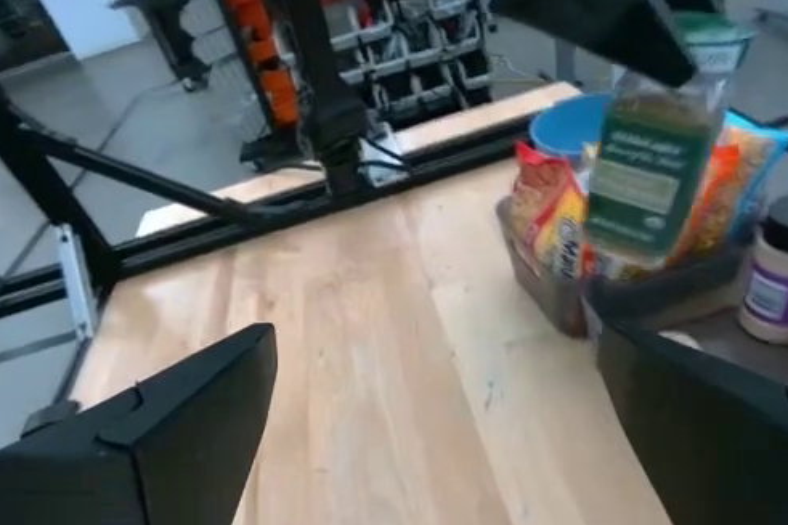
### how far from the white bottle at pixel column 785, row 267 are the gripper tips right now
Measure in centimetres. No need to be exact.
The fingertips are 37 centimetres from the white bottle at pixel column 785, row 267.

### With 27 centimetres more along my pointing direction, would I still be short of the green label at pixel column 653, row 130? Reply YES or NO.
NO

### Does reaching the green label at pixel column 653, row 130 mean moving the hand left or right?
Hmm, right.

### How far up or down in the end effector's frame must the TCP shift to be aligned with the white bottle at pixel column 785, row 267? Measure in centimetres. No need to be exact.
For the arm to point straight at the white bottle at pixel column 785, row 267, its up/down shift in the tool frame is 8 centimetres down.

